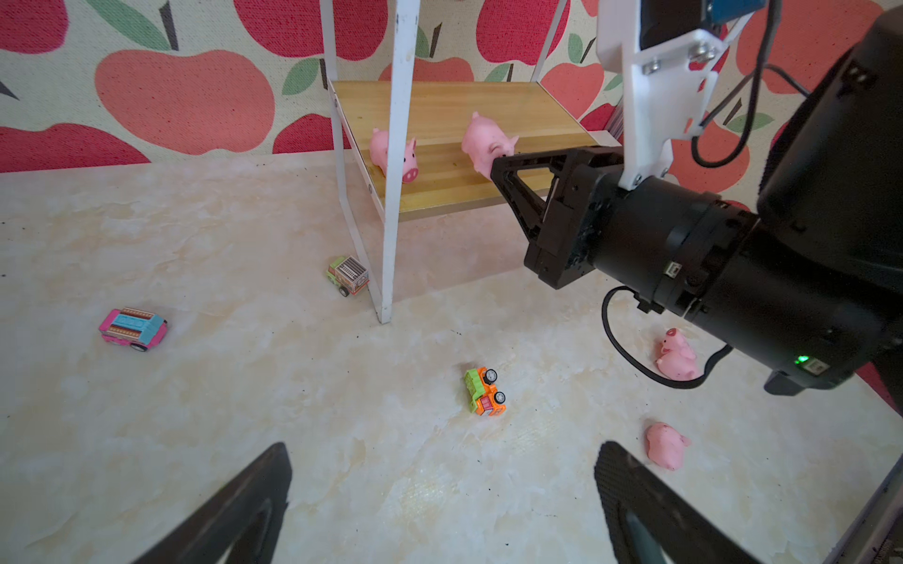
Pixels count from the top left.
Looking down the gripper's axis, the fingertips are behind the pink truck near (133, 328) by 18 cm.
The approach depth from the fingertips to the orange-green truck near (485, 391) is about 18 cm.
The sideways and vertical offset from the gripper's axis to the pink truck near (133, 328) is 28 cm to the left and 8 cm down.
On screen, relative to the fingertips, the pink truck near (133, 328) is higher.
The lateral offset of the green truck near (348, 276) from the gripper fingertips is 11 cm to the left.
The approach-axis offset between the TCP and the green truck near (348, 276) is 26 cm.
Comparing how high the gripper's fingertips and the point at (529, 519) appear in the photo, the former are higher.
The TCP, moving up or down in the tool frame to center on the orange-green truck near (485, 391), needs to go 16 cm down.
